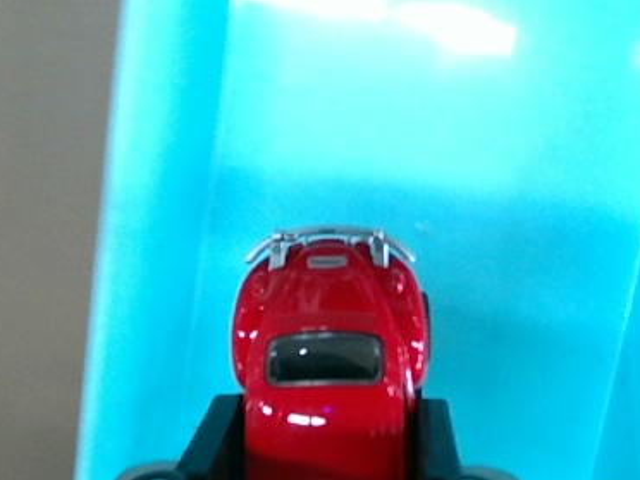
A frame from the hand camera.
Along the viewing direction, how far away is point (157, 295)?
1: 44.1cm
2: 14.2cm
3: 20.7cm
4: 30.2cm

4

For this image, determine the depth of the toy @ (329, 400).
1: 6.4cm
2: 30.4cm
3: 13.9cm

3

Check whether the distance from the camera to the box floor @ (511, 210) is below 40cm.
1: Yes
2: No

1

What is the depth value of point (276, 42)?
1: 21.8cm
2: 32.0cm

2

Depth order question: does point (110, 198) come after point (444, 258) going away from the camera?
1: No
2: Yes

1

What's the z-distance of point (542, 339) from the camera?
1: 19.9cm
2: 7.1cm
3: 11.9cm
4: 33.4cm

4

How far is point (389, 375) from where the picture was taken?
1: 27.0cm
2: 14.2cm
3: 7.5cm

2

